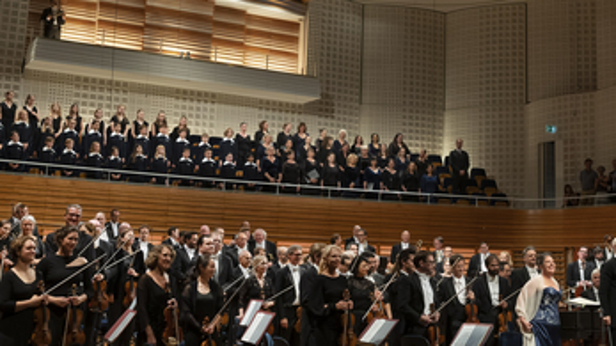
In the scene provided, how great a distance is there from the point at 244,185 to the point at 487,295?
24.7 feet

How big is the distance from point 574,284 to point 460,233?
691 centimetres

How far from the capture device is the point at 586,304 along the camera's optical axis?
983cm

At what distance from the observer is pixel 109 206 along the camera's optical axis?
16156 millimetres

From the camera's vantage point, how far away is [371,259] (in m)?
8.96

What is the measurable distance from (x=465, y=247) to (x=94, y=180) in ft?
23.5

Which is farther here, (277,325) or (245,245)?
(245,245)

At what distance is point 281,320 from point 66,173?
690cm

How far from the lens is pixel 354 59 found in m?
22.4

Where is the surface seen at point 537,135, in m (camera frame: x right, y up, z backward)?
(5.26, 0.85, -21.74)

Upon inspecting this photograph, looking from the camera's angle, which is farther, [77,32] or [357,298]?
[77,32]

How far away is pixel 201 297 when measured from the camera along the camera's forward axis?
27.0 ft

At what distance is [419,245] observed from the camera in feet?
50.6

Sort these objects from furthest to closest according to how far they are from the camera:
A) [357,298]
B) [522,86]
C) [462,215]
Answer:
1. [522,86]
2. [462,215]
3. [357,298]

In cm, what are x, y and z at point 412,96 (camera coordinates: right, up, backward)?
(250, 182, -2272)

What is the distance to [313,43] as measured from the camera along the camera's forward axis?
71.4 feet

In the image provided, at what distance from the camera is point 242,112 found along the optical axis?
20.9 m

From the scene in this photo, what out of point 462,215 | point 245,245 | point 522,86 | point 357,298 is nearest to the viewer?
point 357,298

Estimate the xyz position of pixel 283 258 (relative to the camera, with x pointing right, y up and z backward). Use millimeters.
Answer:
(-289, -1023, -11792)

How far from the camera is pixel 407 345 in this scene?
8.59 meters

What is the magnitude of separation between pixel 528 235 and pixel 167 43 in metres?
8.25

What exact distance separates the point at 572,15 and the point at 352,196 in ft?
24.0
